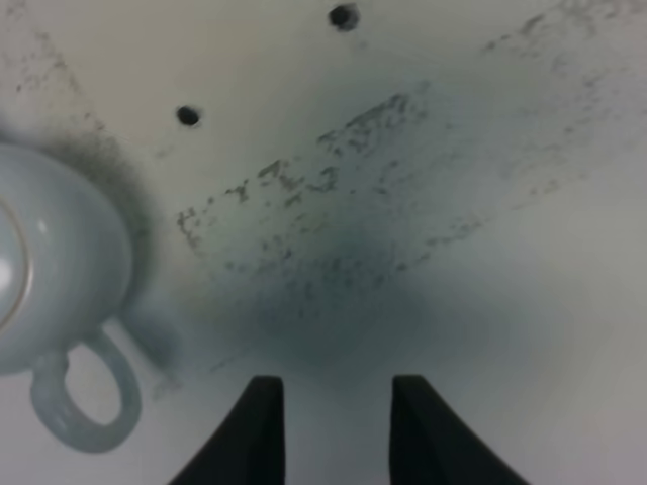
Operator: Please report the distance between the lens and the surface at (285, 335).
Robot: 22.7 centimetres.
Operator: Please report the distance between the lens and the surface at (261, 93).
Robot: 22.8 centimetres.
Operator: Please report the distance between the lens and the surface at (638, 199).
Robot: 22.1 centimetres.
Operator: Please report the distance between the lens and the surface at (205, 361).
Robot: 22.7 centimetres.
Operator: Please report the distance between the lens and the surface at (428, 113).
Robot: 22.6 centimetres.
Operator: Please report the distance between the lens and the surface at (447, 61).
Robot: 22.5 centimetres.
